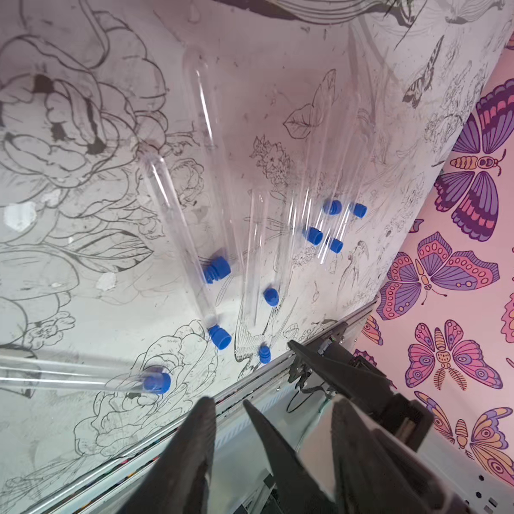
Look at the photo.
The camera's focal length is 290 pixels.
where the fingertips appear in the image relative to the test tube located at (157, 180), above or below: below
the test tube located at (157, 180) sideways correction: 68 mm to the left
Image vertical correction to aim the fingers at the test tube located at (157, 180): up
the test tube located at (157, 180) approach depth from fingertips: 101 mm
